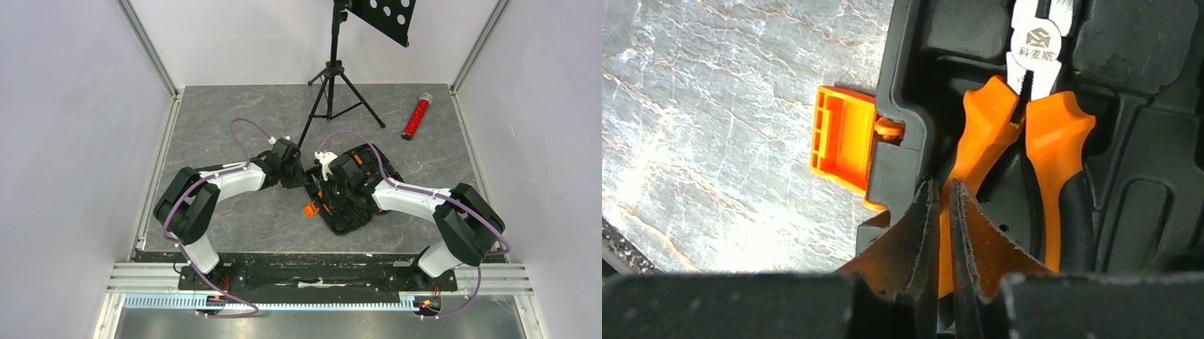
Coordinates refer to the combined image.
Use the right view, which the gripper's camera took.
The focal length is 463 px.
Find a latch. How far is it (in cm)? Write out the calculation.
Position in the image: (843, 141)
Endpoints: (841, 183), (865, 94)
Apparent span = sqrt((865 - 841)^2 + (183 - 94)^2) = 92 px
Physical span: about 3.9 cm
Depth = focal length * physical span / apparent span = 463 * 3.9 / 92 = 19.6 cm
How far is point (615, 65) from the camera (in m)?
0.214
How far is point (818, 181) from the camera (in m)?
0.201
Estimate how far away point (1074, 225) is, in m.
0.130
